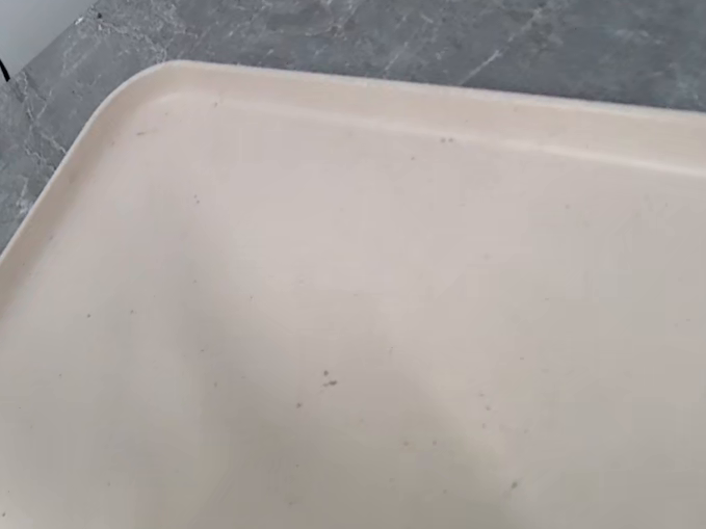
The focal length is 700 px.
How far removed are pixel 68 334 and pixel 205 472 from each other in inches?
3.39

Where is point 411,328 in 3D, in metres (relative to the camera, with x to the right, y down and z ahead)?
(0.014, 0.018, 0.209)

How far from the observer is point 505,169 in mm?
227

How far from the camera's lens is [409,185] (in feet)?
0.773

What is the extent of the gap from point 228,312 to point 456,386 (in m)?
0.077

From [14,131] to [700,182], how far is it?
28.8 cm

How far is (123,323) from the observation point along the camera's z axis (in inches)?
9.59

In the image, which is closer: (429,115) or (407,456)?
(407,456)

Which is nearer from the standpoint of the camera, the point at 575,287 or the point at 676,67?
the point at 575,287

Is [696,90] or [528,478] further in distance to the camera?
[696,90]

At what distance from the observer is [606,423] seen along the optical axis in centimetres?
18.2

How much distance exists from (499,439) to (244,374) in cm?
7.5

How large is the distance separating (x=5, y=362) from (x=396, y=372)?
0.508 feet

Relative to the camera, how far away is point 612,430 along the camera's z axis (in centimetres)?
18.1

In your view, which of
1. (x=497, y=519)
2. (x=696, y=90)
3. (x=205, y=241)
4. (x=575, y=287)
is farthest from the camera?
(x=205, y=241)

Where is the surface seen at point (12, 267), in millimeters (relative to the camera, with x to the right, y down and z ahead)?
(-141, 0, 270)

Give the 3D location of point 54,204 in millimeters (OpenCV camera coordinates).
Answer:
(-126, -25, 282)

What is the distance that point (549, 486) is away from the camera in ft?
0.582

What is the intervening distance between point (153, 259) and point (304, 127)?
2.76 inches

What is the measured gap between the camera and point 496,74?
0.826ft

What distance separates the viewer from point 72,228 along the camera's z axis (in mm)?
279

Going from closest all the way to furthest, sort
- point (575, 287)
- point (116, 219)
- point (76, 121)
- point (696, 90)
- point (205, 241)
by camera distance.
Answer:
point (575, 287)
point (696, 90)
point (205, 241)
point (116, 219)
point (76, 121)

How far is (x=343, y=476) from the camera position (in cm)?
19.1
